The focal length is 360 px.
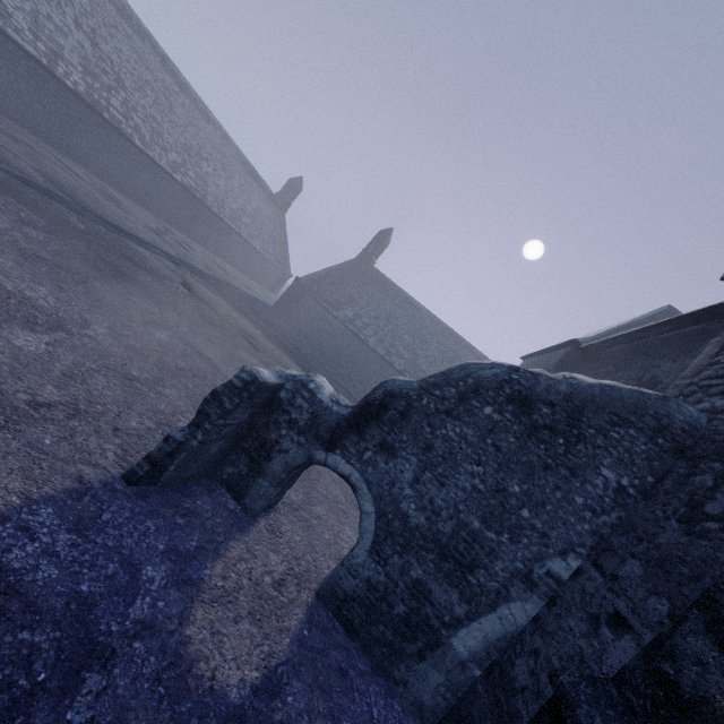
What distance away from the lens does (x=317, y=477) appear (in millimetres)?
7605

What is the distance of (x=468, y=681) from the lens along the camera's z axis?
4004 mm

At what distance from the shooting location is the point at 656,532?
339 centimetres

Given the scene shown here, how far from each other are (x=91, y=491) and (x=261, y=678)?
2331 mm

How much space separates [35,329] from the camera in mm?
4977

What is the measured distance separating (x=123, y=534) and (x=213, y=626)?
3.85 ft

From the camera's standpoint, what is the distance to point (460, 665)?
405cm

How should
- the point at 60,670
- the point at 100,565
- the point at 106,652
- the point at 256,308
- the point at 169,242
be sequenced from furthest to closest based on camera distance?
the point at 256,308 > the point at 169,242 > the point at 100,565 > the point at 106,652 > the point at 60,670

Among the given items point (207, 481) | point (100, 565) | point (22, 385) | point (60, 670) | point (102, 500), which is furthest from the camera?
point (207, 481)

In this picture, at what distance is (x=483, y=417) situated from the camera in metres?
4.40

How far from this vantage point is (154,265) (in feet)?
42.5

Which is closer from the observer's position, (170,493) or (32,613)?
(32,613)

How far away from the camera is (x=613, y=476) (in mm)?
3988

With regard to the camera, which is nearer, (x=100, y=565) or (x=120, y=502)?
(x=100, y=565)

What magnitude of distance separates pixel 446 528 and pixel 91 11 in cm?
2997

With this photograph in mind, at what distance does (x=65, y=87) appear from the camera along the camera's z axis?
57.0 ft

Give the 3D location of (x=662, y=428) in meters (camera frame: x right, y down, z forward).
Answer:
(3.28, 0.72, 3.95)

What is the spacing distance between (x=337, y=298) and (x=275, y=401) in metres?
26.9

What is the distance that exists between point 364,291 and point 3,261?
28.3 m

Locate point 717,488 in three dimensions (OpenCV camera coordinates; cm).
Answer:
(313, 111, 318)

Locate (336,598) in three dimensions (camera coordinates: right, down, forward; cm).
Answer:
(-31, 293, 448)

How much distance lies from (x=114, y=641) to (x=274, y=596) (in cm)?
175

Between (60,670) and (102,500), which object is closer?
(60,670)
